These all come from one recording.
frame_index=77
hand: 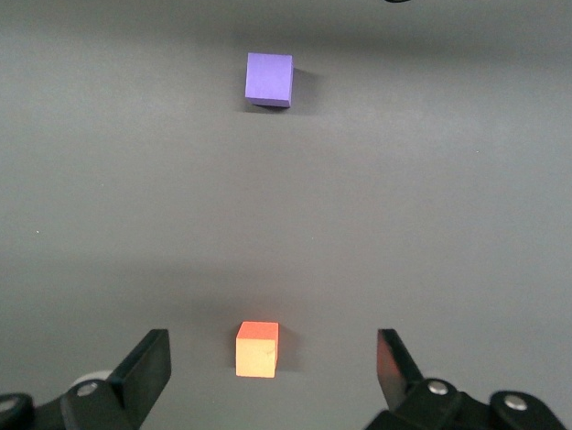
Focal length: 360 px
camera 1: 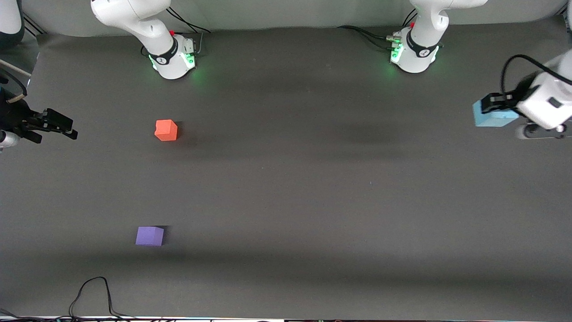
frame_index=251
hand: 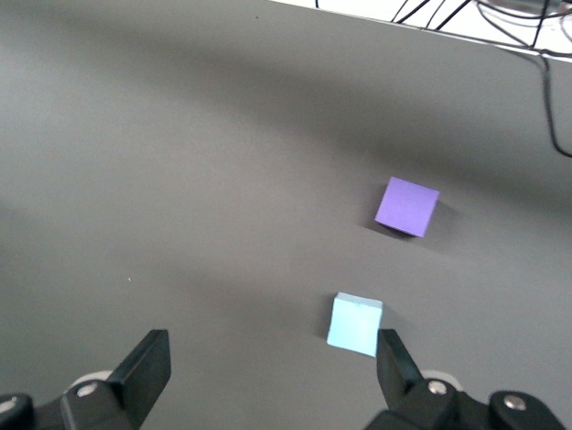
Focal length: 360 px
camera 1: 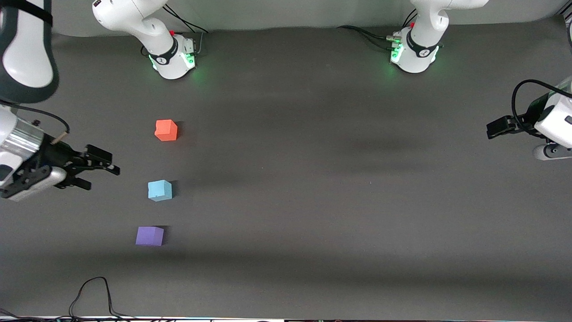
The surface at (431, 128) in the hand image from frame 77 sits 54 cm from the camera.
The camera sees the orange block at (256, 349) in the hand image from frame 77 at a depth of 54 cm.
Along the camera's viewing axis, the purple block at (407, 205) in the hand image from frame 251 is 45 cm out.
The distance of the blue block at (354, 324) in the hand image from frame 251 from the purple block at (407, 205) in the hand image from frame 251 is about 16 cm.
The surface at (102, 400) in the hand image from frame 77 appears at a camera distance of 10 cm.
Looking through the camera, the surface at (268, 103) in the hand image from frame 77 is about 53 cm away.
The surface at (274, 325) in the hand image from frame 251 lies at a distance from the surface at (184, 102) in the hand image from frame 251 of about 39 cm.
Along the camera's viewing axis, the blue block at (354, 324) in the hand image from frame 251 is 45 cm out.
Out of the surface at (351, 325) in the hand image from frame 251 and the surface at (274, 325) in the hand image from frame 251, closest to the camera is the surface at (351, 325) in the hand image from frame 251.
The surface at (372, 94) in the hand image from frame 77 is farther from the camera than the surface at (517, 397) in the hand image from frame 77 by 44 cm.
